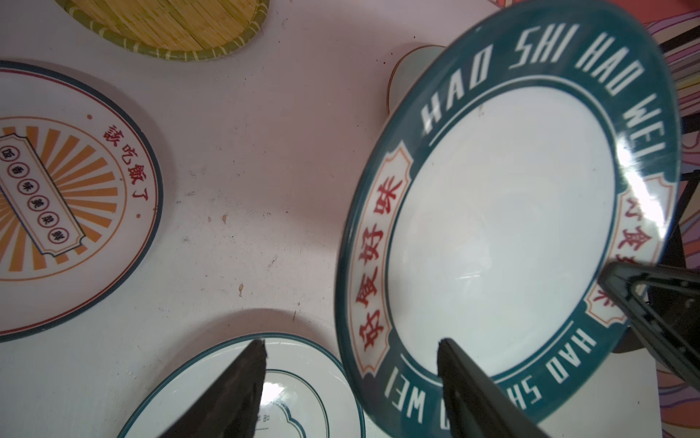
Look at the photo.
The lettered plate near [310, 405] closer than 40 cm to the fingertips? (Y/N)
Y

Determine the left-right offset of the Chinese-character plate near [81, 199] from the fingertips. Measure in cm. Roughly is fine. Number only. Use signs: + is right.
-21

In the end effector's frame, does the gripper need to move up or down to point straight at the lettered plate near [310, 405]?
down

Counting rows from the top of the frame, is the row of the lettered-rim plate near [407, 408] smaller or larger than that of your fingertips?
larger

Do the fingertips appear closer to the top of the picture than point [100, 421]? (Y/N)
Y

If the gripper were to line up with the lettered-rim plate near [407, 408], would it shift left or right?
right

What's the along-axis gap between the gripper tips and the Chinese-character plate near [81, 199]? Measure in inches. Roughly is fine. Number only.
4

